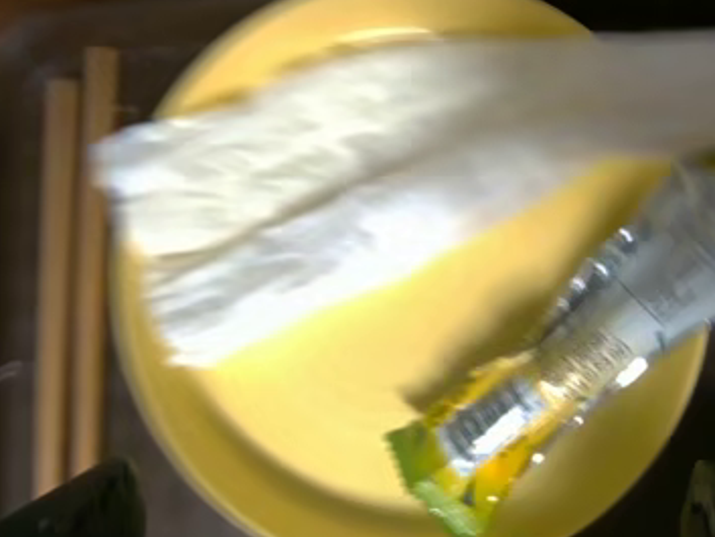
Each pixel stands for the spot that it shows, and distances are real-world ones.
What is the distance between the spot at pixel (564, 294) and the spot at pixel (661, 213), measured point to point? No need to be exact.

4 cm.

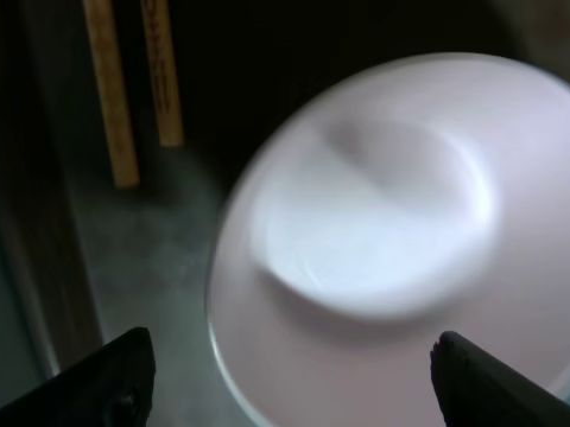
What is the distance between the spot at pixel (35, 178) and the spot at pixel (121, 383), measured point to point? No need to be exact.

7 cm.

